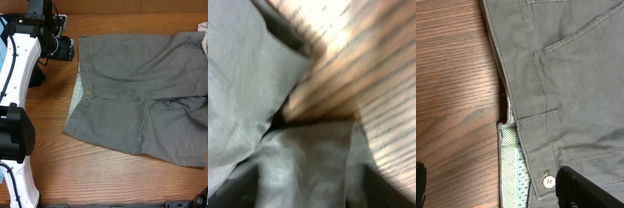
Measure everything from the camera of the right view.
Lining my fingers up with the pale button located at (547, 182) takes a sideways move of 0.071 m right.
In image space, the end effector points at the pale button located at (547, 182) after moving down.
The pale button located at (547, 182) lies ahead of the gripper tips, along the gripper axis, by 0.111 m.
